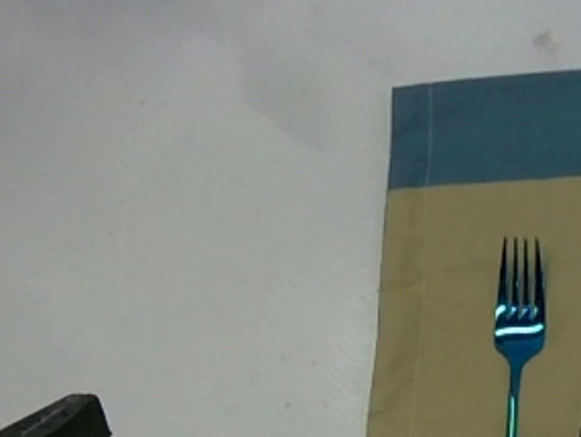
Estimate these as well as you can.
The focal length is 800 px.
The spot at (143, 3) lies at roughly 573 millimetres from the camera.
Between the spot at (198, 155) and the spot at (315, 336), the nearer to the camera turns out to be the spot at (315, 336).
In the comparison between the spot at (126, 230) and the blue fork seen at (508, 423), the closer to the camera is the blue fork seen at (508, 423).
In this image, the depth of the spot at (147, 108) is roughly 525 millimetres.
